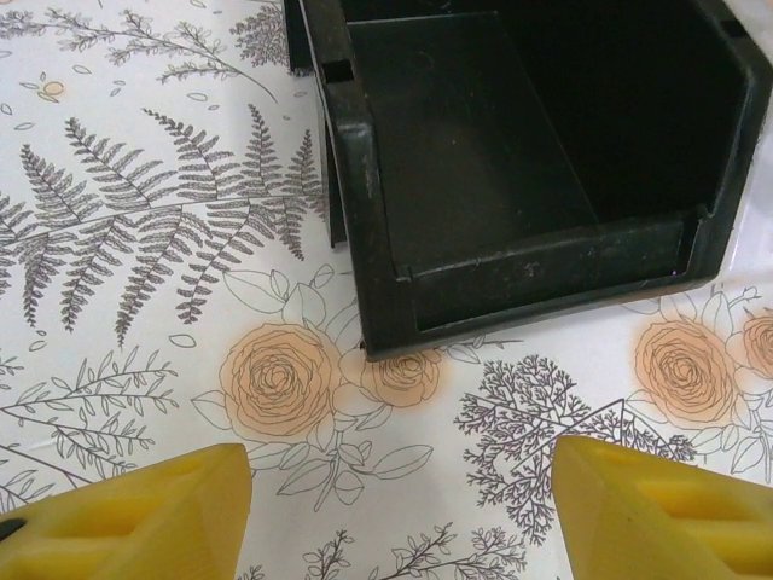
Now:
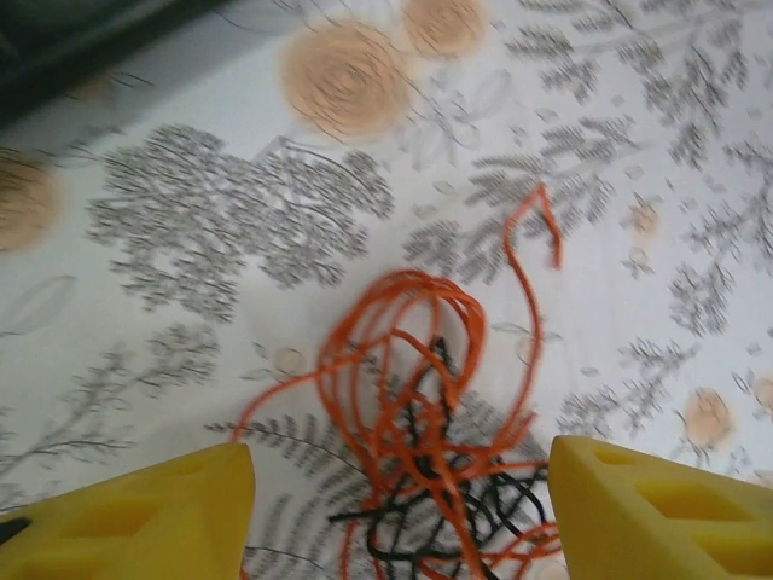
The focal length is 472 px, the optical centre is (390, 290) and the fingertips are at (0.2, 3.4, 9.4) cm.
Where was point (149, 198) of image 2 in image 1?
[507, 408]
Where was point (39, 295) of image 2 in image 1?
[405, 453]
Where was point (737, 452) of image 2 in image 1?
out of view
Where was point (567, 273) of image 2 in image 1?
out of view
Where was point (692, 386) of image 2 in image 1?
out of view
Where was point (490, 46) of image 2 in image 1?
out of view
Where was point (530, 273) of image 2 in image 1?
out of view
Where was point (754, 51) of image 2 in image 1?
out of view
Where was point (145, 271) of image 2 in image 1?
[488, 469]
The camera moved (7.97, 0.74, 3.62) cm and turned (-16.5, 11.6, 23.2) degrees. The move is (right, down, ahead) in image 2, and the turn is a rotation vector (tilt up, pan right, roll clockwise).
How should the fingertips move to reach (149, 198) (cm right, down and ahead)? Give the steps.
Same point in image 1: (507, 408)
Lens distortion: small
Corrected for the turn = (507, 408) rotated by (16.5, -11.6, -23.2) degrees = (418, 237)
Parallax in x = 418 − 149 = 269 px
Pixels from centre = 418 − 390 = 28 px
Depth = (focal length × move right − pixels from centre × move ahead) / parallax = (472 × 7.97 − 28 × 3.62) / 269 = (3761.84 − 101.36) / 269 = 3660.48 / 269 = 13.6 cm
Right of the camera = (x − centre x) × depth / focal length = (149 − 390) × 13.6 / 472 = -6.9 cm
Down from the camera = (y − centre y) × depth / focal length = (198 − 290) × 13.6 / 472 = -2.7 cm
From the fingertips = (right, down, depth) − fingertips = (-6.9, -2.7, 13.6) − (0.2, 3.4, 9.4) = (-7.1, -6.1, 4.2) cm
Would the fingertips close on that exact spot? no
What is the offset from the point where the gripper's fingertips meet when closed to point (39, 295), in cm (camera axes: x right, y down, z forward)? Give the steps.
Same point in image 1: (405, 453)
Lens distortion: small
Corrected for the turn = (405, 453) rotated by (16.5, -11.6, -23.2) degrees = (346, 315)
Parallax in x = 346 − 39 = 307 px
Pixels from centre = 346 − 390 = -44 px
Depth = (focal length × move right − pixels from centre × move ahead) / parallax = (472 × 7.97 − (-44) × 3.62) / 307 = (3761.84 − (-159.28)) / 307 = 3921.12 / 307 = 12.8 cm
Right of the camera ≈ -9.7 cm
Down from the camera ≈ 0.1 cm
From the fingertips = (right, down, depth) − fingertips = (-9.7, 0.1, 12.8) − (0.2, 3.4, 9.4) = (-9.9, -3.3, 3.4) cm
Would the fingertips close on that exact spot? no
